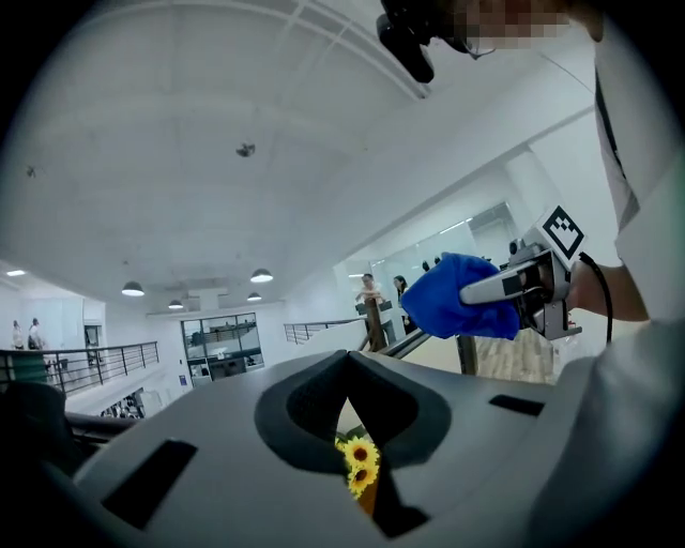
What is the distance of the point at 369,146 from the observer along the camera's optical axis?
2.158 metres

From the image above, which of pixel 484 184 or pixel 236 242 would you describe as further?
pixel 236 242

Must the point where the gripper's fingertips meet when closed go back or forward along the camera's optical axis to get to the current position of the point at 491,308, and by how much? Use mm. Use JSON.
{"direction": "forward", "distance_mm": 40}

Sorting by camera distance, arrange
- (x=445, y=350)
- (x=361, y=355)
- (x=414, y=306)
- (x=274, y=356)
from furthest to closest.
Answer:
(x=274, y=356) → (x=445, y=350) → (x=414, y=306) → (x=361, y=355)

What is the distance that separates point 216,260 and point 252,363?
14.277ft

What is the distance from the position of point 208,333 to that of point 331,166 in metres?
7.129

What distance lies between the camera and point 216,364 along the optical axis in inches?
192.28

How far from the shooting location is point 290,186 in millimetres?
2767

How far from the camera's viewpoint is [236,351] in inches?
211.42

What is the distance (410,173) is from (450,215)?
1994 millimetres

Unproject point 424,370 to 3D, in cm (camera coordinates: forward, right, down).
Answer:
(6.8, 4.0, 4.9)

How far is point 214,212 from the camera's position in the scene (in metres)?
2.582

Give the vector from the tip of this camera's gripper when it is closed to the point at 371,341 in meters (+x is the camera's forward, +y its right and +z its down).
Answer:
(2.402, 0.441, 1.100)

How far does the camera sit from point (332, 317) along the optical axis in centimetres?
394.8

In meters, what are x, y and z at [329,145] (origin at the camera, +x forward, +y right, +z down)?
(2.145, -0.243, -1.995)

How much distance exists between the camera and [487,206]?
242.5 cm

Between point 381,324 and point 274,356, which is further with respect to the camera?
point 274,356

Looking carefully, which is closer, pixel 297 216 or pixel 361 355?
pixel 361 355

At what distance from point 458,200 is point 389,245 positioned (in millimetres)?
2091

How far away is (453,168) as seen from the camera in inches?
51.71

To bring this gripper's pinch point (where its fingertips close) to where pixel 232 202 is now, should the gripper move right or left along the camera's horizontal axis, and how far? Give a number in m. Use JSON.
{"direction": "left", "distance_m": 2.134}

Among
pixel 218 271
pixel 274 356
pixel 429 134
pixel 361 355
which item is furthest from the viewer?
pixel 274 356

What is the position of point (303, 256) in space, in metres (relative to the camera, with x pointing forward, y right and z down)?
(4.110, -1.070, -0.408)

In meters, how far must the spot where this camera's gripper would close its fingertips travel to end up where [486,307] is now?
0.165

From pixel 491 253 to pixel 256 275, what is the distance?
529.0 centimetres

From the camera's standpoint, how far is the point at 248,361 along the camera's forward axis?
548.4 centimetres

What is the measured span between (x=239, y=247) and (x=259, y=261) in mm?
894
